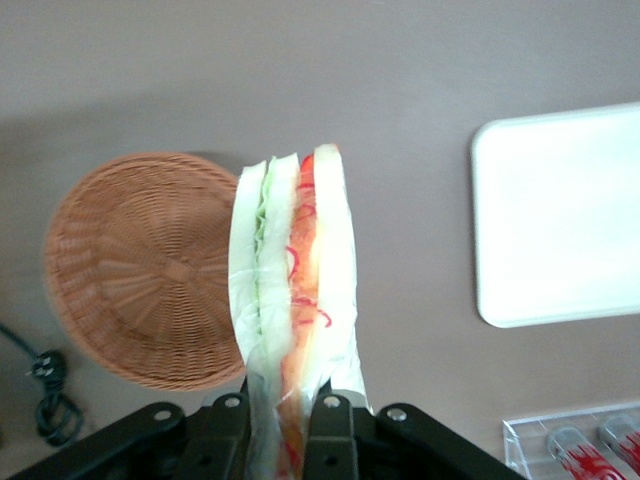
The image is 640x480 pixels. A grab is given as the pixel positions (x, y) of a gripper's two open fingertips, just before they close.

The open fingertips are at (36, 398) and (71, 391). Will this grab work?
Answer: Yes

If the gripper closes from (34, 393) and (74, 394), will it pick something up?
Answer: Yes

